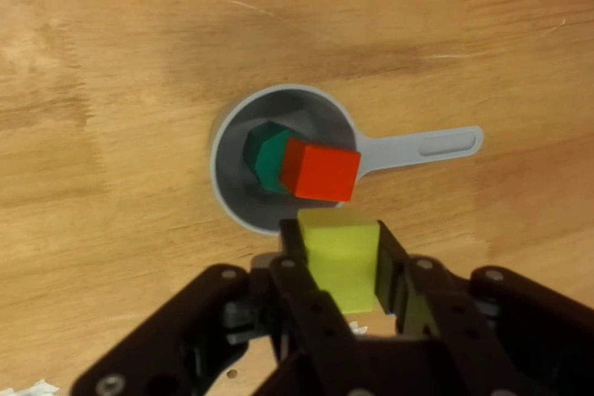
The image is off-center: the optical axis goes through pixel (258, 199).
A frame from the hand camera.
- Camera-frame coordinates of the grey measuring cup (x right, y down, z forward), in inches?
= (0.9, -2.4, 10.4)
